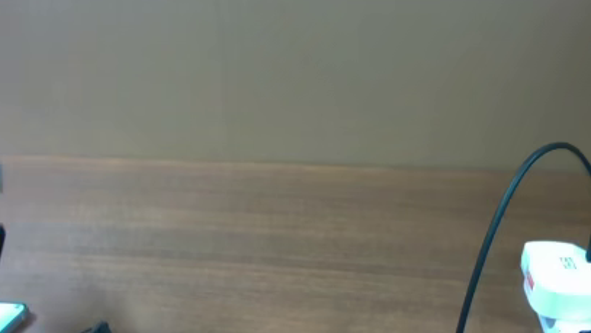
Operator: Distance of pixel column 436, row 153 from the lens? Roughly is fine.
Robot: 626 mm
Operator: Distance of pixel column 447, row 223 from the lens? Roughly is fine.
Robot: 492 mm
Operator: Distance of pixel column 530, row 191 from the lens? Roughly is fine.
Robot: 550 mm
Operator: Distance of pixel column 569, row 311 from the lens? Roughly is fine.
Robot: 308 mm
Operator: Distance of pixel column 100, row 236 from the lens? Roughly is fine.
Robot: 511 mm
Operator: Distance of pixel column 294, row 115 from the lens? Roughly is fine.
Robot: 641 mm
